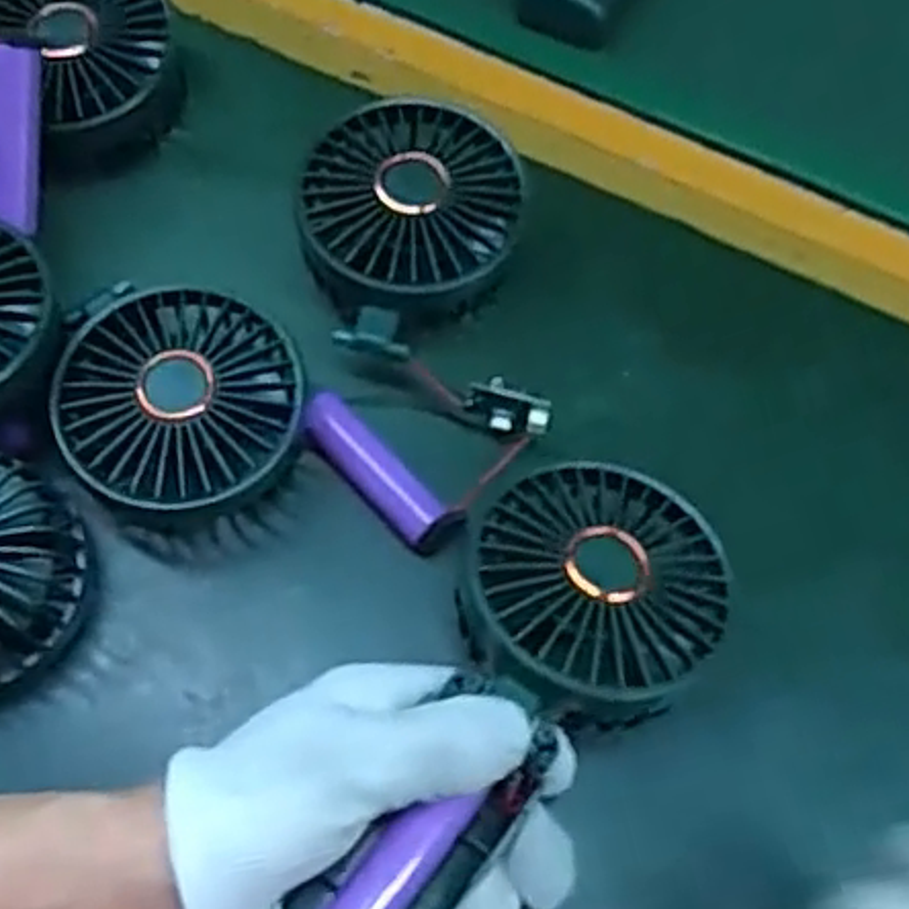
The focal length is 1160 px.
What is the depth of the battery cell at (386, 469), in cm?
42.8
